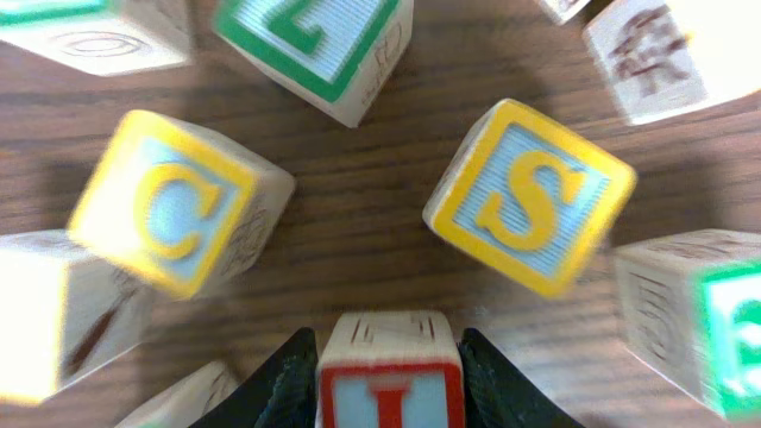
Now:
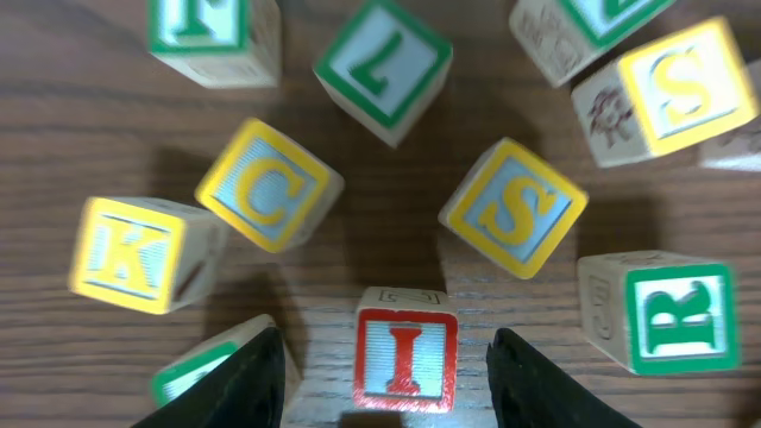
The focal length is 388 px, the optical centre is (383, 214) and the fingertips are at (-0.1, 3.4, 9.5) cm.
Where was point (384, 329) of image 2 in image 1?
[359, 390]
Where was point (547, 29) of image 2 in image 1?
out of view
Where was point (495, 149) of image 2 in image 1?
[491, 116]
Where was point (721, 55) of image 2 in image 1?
out of view
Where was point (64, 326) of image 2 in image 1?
out of view
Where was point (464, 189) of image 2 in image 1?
[452, 177]
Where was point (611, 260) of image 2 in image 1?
[663, 252]
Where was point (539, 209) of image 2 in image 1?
[562, 196]
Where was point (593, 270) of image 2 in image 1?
[638, 266]
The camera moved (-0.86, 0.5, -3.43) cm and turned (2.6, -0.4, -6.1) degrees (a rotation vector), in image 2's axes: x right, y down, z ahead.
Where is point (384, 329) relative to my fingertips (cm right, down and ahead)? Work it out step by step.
Same point in image 1: (359, 390)
Lens distortion: small
With the camera's turn undone = (359, 390) rotated by (-2.6, 0.4, 6.1) degrees = (341, 408)
Shift in y = 408 − 329 = 79 px
Pixels from centre = 408 − 214 = 194 px
Depth = (focal length × move down − pixels from centre × move ahead) ÷ shift = (388 × 0.5 − 194 × (-3.43)) ÷ 79 = (194 − (-665.42)) ÷ 79 = 859.42 ÷ 79 = 10.9 cm
Right of the camera = (x − centre x) × depth ÷ focal length = (384 − 383) × 10.9 ÷ 388 = 0.0 cm
Down from the camera = (y − centre y) × depth ÷ focal length = (329 − 214) × 10.9 ÷ 388 = 3.2 cm
Offset = (right, down, depth) − fingertips = (0.0, 3.2, 10.9) − (-0.1, 3.4, 9.5) = (0.1, -0.2, 1.4) cm
Would closing now pinch that exact spot? maybe
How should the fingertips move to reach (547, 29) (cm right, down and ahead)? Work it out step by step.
Same point in image 1: out of view, so can't triangulate
Estimated depth ≈ 12.0 cm
Right of the camera = (x − centre x) × depth ÷ focal length = (547 − 383) × 12.0 ÷ 388 = 5.1 cm
Down from the camera = (y − centre y) × depth ÷ focal length = (29 − 214) × 12.0 ÷ 388 = -5.7 cm
Offset = (right, down, depth) − fingertips = (5.1, -5.7, 12.0) − (-0.1, 3.4, 9.5) = (5.2, -9.1, 2.5) cm
Would closing now pinch that exact spot? no
